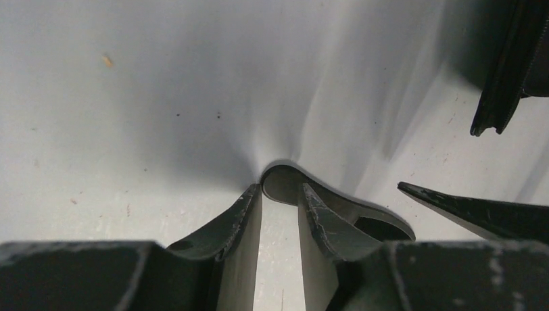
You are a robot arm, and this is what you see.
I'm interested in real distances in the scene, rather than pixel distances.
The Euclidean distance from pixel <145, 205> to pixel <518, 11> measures 20.8 centimetres.
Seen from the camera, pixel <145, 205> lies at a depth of 12.5 centimetres.
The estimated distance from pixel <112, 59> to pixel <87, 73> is 0.9 centimetres.
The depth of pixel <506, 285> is 3.0 centimetres.
